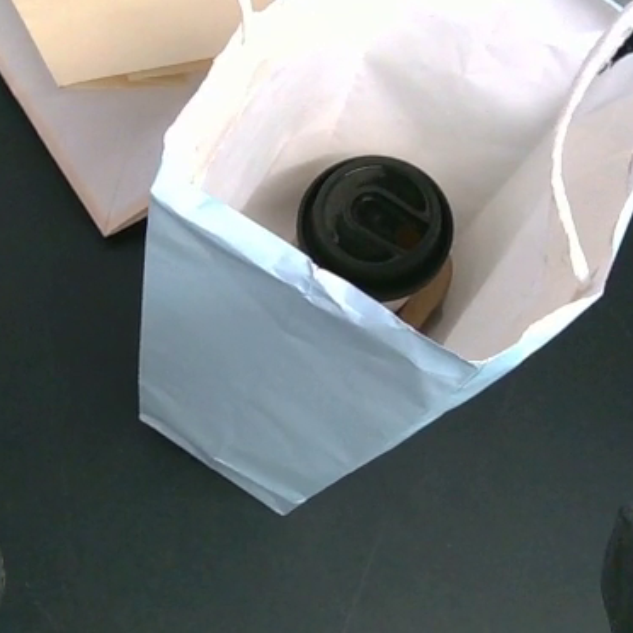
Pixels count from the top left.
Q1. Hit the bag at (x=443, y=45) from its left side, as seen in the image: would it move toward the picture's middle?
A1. No

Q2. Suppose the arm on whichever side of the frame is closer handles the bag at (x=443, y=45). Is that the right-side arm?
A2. Yes

